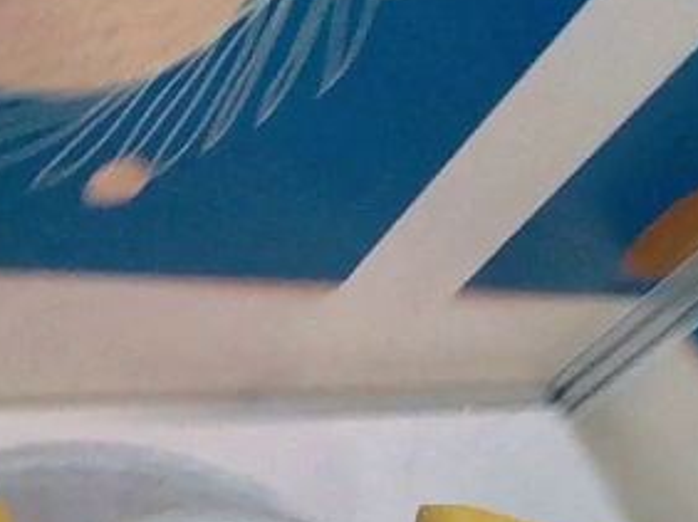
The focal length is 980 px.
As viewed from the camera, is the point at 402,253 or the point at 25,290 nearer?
the point at 25,290

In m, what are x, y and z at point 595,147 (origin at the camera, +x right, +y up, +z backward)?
(0.174, 0.083, -0.729)

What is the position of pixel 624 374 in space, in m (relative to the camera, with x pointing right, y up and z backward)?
(0.272, -0.112, -1.038)

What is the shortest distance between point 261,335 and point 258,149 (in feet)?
0.72

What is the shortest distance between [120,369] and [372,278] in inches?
7.96

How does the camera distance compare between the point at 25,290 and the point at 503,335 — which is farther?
the point at 503,335

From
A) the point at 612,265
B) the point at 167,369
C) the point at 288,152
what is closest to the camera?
the point at 288,152

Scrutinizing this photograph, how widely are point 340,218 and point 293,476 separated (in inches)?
8.83

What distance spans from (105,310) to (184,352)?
10.1 cm

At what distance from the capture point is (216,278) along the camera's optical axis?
667mm

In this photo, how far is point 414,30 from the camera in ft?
1.80

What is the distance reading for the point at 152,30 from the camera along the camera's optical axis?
0.47 meters

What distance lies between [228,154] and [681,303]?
572 millimetres

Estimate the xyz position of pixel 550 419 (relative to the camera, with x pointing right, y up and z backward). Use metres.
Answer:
(0.193, -0.154, -1.006)

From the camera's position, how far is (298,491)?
30.11 inches

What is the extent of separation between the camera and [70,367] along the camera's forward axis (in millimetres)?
680

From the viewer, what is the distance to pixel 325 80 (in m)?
0.55

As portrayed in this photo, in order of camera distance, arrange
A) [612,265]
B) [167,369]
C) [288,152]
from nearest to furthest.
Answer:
[288,152]
[167,369]
[612,265]

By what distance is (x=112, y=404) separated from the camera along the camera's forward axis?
722 mm

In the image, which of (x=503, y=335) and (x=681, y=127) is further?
(x=503, y=335)

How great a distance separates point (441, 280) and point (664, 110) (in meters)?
0.21

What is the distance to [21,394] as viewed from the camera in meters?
0.68

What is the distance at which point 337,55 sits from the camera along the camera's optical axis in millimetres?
538
